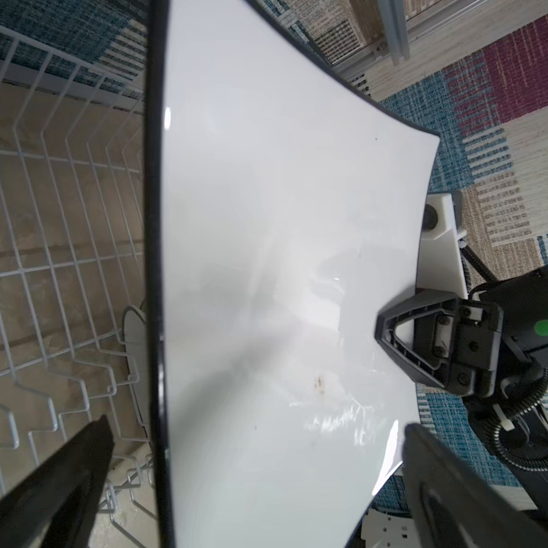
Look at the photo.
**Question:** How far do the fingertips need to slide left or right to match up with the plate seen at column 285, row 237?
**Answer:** Right: 1.2 centimeters.

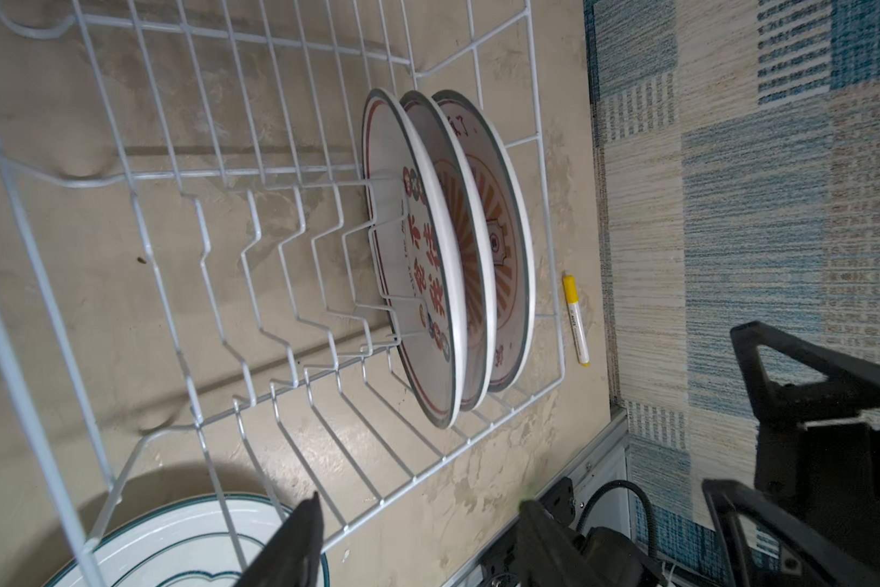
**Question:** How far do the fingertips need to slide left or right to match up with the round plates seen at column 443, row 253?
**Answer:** Right: 1.3 centimeters.

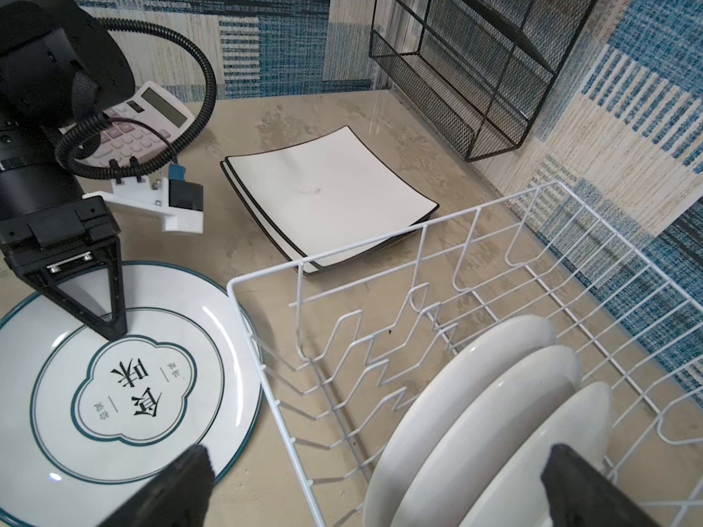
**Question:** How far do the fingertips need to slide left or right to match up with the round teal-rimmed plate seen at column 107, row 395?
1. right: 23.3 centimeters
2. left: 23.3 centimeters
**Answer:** 2. left: 23.3 centimeters

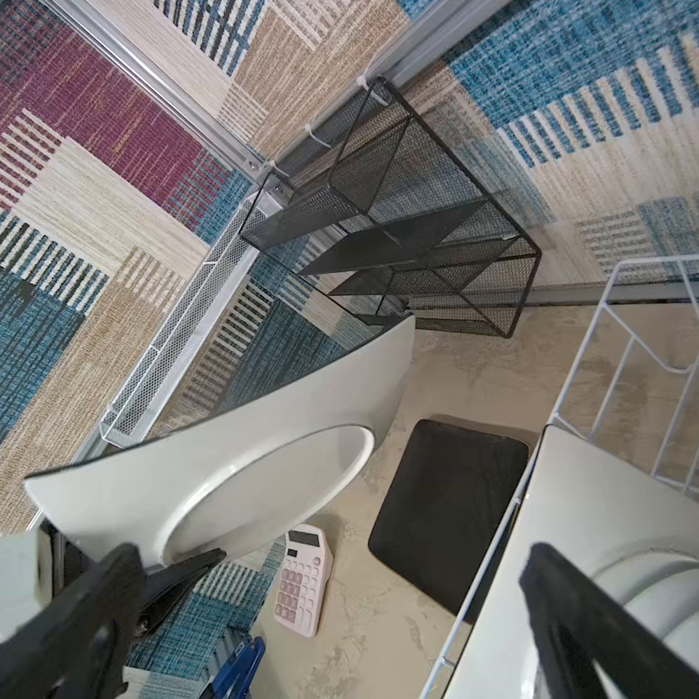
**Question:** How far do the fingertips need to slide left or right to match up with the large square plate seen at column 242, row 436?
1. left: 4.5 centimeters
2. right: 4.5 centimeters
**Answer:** 1. left: 4.5 centimeters

